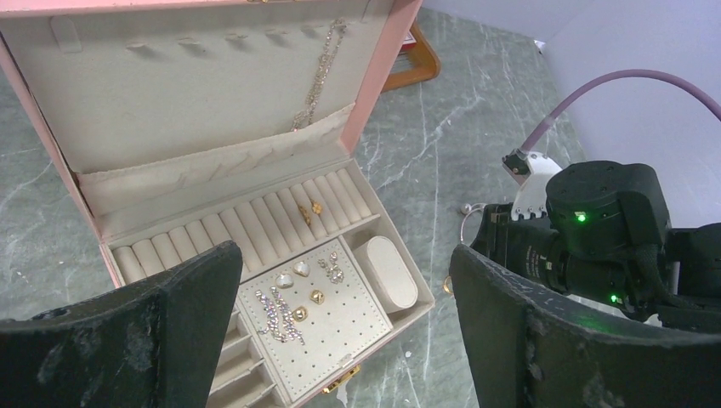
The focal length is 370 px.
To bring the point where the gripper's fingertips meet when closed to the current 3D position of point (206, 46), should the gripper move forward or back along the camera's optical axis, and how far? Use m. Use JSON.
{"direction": "forward", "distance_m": 0.054}

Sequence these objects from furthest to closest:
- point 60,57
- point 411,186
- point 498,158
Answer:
point 498,158, point 411,186, point 60,57

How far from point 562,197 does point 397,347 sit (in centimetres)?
23.5

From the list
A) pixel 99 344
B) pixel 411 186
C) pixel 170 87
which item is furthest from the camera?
pixel 411 186

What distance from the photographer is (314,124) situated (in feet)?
1.025

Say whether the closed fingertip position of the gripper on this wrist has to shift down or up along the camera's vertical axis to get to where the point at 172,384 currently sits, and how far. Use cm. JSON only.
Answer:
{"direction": "down", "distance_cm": 2.9}

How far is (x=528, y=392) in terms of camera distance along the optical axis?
0.267ft

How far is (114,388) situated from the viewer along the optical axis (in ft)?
0.239

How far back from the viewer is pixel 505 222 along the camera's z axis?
0.367 meters

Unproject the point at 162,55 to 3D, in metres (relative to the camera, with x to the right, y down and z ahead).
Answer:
(-0.104, -0.080, 0.193)

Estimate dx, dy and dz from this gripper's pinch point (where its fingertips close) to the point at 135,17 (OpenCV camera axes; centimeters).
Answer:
(-9.8, -10.6, 2.0)

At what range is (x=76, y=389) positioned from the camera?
0.064 meters

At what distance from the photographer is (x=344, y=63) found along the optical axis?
0.286m

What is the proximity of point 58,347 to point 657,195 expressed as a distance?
0.328 metres

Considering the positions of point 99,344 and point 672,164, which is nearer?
point 99,344

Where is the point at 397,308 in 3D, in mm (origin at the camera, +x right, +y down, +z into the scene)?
(34, 92, 330)

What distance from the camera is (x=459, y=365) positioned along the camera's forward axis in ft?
1.408

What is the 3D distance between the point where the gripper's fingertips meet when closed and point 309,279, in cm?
17.4

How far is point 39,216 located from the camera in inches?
12.21

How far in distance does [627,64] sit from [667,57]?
0.067 metres

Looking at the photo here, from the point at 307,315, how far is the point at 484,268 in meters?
0.213

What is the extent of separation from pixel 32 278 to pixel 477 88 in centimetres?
65.6

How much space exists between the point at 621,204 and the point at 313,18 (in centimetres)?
24.6

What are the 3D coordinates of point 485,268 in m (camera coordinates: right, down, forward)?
(0.039, 0.019, 0.113)

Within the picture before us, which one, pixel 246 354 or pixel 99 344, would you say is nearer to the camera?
pixel 99 344

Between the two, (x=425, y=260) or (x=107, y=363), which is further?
(x=425, y=260)

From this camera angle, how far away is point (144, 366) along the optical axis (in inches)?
3.24
